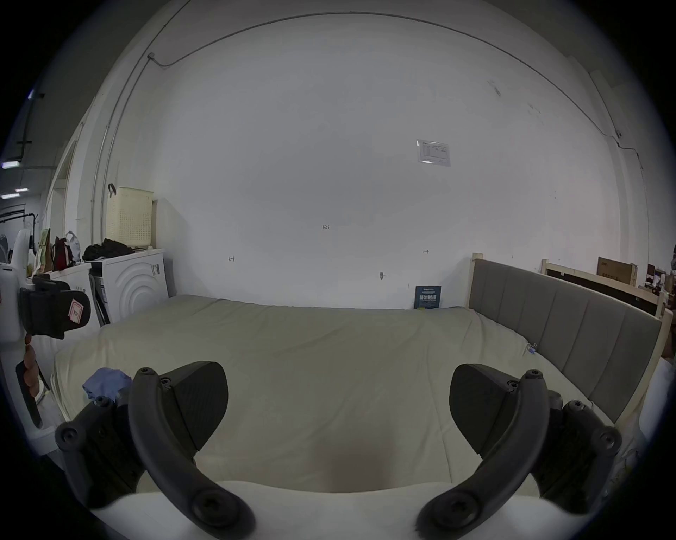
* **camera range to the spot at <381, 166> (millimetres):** 1073
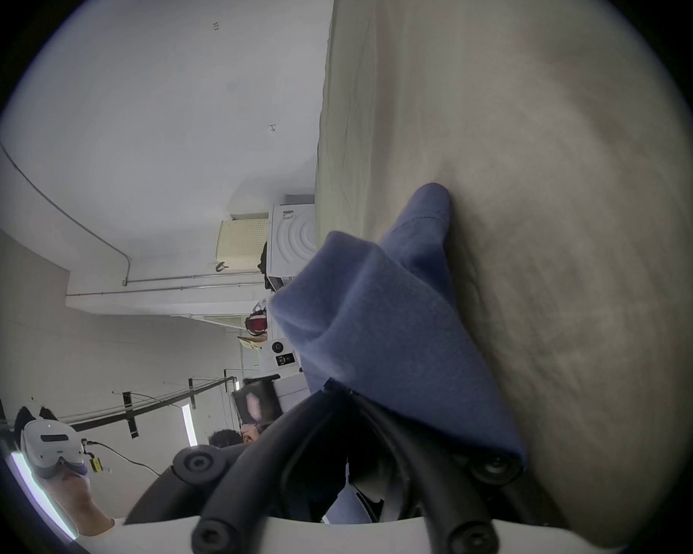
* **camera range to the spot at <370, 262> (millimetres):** 64
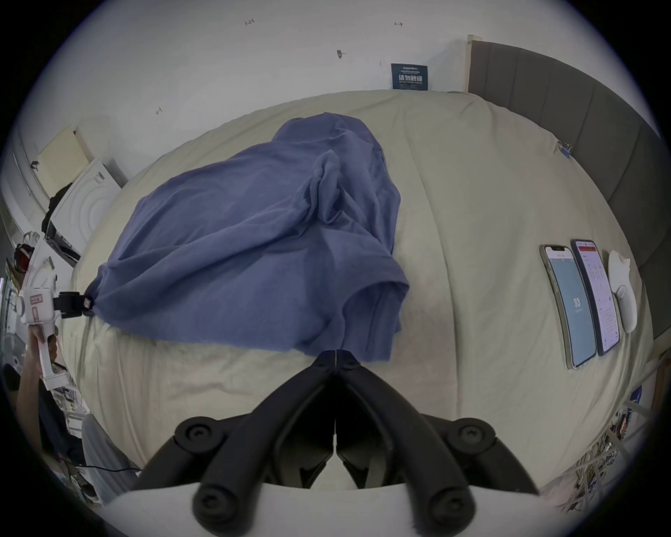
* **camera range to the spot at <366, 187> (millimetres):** 200
